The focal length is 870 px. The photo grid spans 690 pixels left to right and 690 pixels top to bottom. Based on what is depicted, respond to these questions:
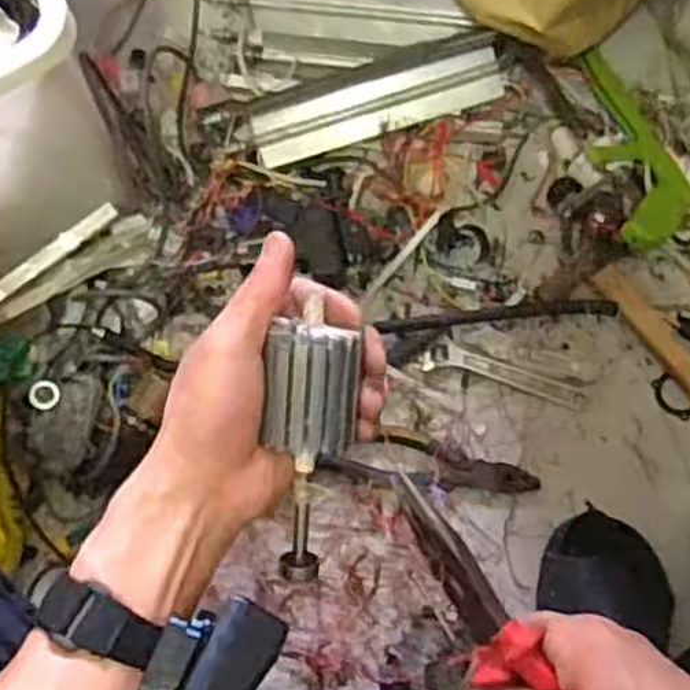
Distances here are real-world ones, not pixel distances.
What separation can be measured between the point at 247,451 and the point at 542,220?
564mm

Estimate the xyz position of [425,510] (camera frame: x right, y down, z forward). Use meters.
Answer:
(0.038, 0.077, 0.408)

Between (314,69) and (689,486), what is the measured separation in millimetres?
558

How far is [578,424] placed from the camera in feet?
2.701

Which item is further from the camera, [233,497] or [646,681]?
[233,497]

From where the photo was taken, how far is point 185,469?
407mm

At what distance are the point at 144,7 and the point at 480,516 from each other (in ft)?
2.243

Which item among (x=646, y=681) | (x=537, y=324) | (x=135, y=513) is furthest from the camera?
(x=537, y=324)

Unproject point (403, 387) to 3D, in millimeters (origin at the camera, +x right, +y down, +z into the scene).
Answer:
(57, 40, 834)

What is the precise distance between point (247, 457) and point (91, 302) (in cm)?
49.3

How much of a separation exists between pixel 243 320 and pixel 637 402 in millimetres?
528

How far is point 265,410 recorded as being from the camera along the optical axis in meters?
0.422

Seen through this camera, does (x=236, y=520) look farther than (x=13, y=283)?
No

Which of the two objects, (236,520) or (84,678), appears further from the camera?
(236,520)

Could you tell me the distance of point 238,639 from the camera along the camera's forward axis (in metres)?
0.376

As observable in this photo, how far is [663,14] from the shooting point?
953 millimetres

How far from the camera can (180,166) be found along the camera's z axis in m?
0.926

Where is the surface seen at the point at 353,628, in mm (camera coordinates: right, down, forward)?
(8, 244, 762)

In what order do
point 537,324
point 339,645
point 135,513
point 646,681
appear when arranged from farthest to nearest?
point 537,324 → point 339,645 → point 135,513 → point 646,681

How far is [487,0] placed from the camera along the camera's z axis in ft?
2.499

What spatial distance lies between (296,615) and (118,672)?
1.351 feet

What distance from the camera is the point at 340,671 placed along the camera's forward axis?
0.710m

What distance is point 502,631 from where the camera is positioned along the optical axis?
397 mm
